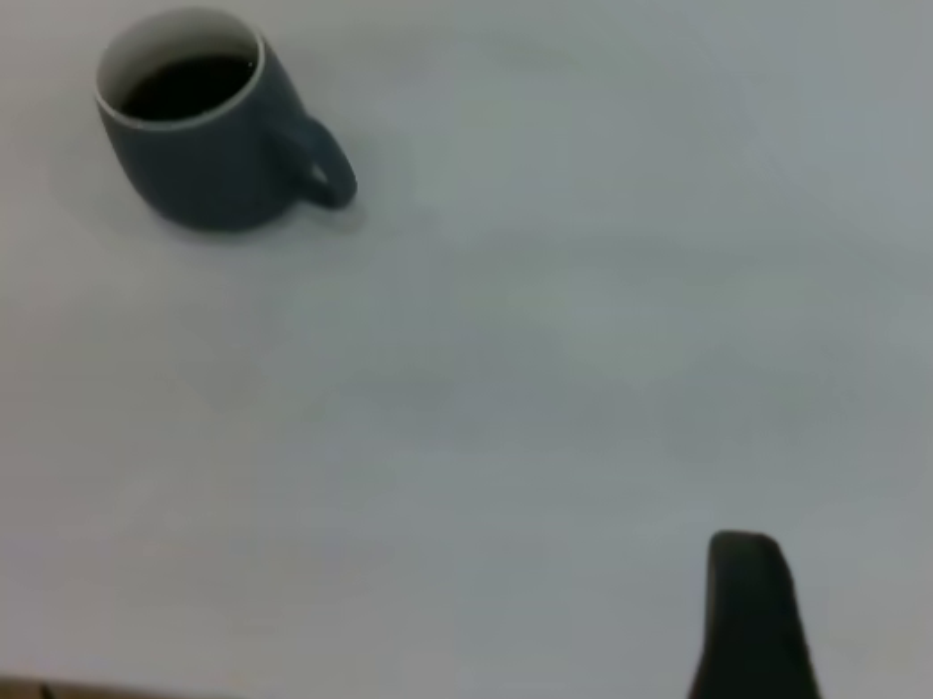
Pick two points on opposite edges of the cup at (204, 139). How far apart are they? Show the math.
True span ≈ 9.3 cm
Edge pixels: (134, 188), (290, 80)
Span in pixels = √((290 - 134)² + (188 - 80)²) = 190 px
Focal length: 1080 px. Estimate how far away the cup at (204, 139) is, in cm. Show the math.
Depth = focal length · true span / span in pixels = 1080 · 9.3 / 190 = 52.9 cm
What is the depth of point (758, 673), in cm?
9.4
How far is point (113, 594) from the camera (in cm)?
47.3
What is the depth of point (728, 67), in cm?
62.9
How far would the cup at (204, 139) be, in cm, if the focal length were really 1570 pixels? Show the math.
Depth = focal length · true span / span in pixels = 1570 · 9.3 / 190 = 76.8 cm
